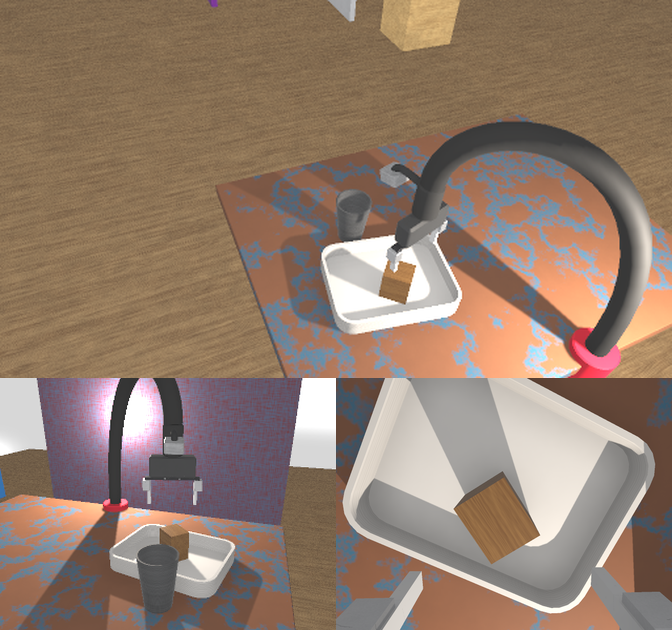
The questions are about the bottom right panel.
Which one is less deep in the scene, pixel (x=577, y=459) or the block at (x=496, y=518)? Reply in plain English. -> Comparing pixel (x=577, y=459) with the block at (x=496, y=518), the nearer to the camera is the block at (x=496, y=518).
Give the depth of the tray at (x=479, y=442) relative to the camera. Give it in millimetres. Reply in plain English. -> The distance from the camera to the tray at (x=479, y=442) is 266 mm.
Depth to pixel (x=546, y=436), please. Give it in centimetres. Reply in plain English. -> Pixel (x=546, y=436) has a depth from the camera of 27 cm.
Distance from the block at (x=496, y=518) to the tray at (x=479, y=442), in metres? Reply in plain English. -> The block at (x=496, y=518) lies at a distance from the tray at (x=479, y=442) of about 0.10 m.
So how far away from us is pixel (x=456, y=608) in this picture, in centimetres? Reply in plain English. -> Pixel (x=456, y=608) sits 31 cm from the camera.
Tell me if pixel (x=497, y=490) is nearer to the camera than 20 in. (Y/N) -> Y
